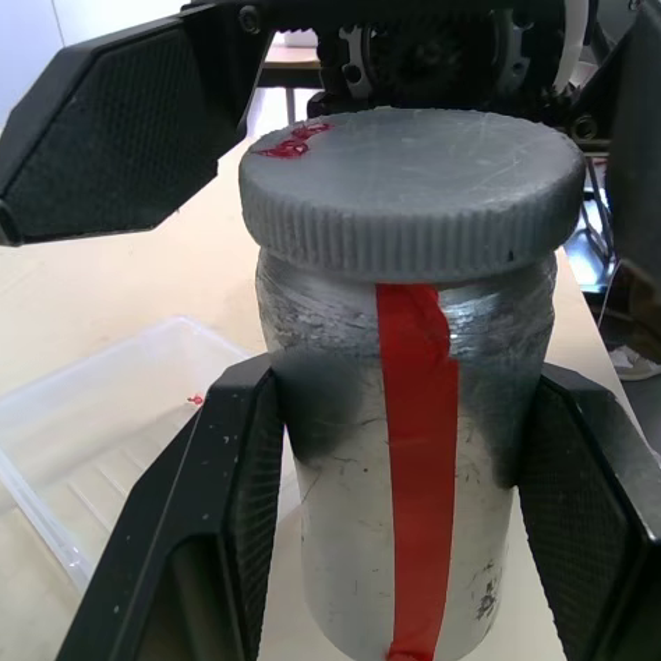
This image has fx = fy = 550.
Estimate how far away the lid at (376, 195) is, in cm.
7.0
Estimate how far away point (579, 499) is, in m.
0.069
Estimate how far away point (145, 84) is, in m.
0.081
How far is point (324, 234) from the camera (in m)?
0.063
